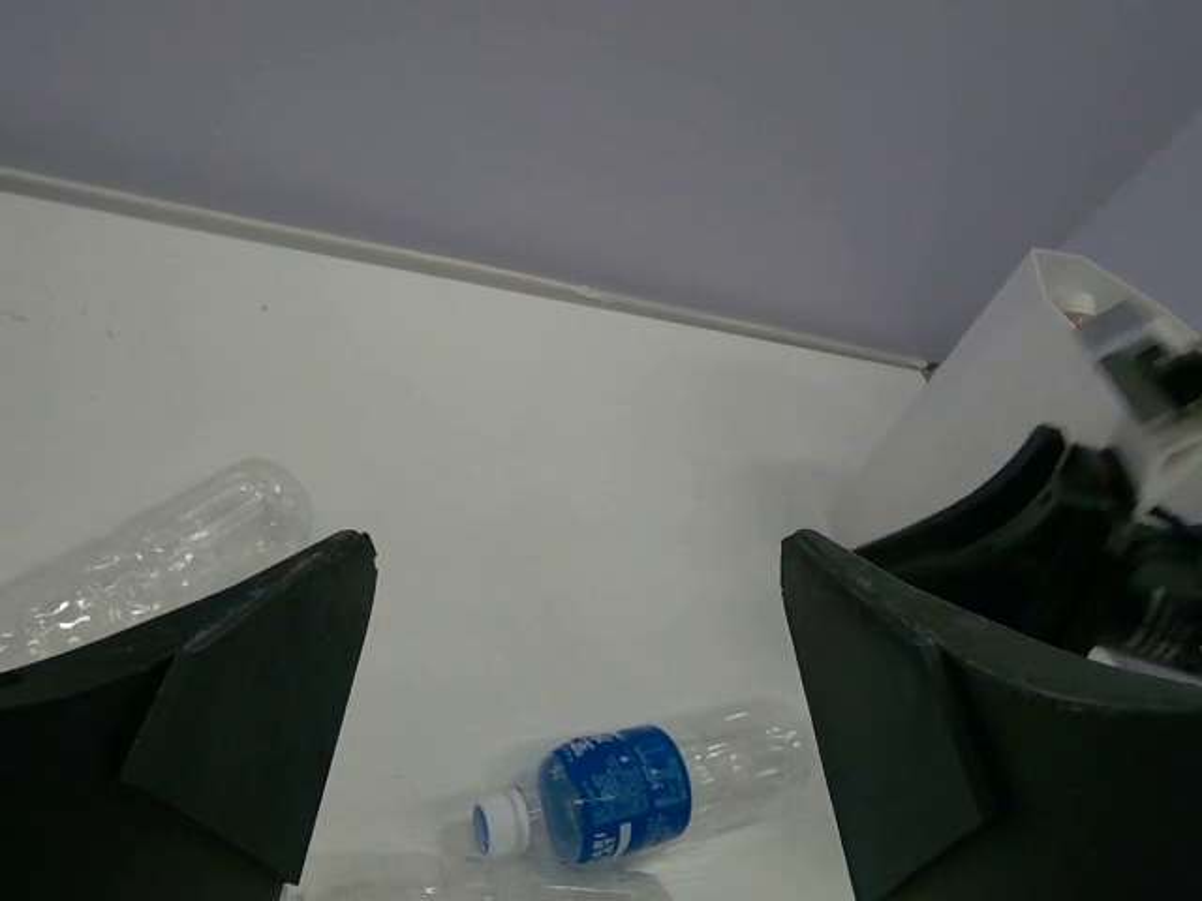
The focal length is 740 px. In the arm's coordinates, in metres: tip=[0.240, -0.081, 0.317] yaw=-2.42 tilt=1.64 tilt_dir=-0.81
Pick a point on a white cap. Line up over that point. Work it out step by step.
White cap: at (502, 815)
Spot straight below the gripper: (347, 895)
Offset right in the picture ≈ 0.065 m
Offset up in the picture ≈ 0.036 m
Picture right, in the arm's axes = (cos(yaw), sin(yaw)) = (cos(-2.42), sin(-2.42)) = (-0.751, -0.661)
Picture up, in the arm's axes = (-sin(yaw), cos(yaw)) = (0.661, -0.751)
Move = offset right × picture right + offset up × picture up = 0.065 × (-0.751, -0.661) + 0.036 × (0.661, -0.751) = (-0.025, -0.070) m
New position = tip + move = (0.240, -0.081) + (-0.025, -0.070) = (0.215, -0.151) m
Length of the move = √((-0.025)² + (-0.070)²) = 0.074 m
Lined up already (within 0.02 m)? 0.074 ≥ 0.02, so no
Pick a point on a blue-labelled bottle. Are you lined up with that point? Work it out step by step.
Blue-labelled bottle: at (611, 796)
Spot straight below the gripper: (347, 895)
Offset right in the picture ≈ 0.119 m
Offset up in the picture ≈ 0.047 m
Picture right, in the arm's axes = (cos(yaw), sin(yaw)) = (cos(-2.42), sin(-2.42)) = (-0.751, -0.661)
Picture up, in the arm's axes = (-sin(yaw), cos(yaw)) = (0.661, -0.751)
Move = offset right × picture right + offset up × picture up = 0.119 × (-0.751, -0.661) + 0.047 × (0.661, -0.751) = (-0.058, -0.114) m
New position = tip + move = (0.240, -0.081) + (-0.058, -0.114) = (0.182, -0.195) m
Length of the move = √((-0.058)² + (-0.114)²) = 0.128 m
Lined up (within 0.02 m)? 0.128 ≥ 0.02, so no
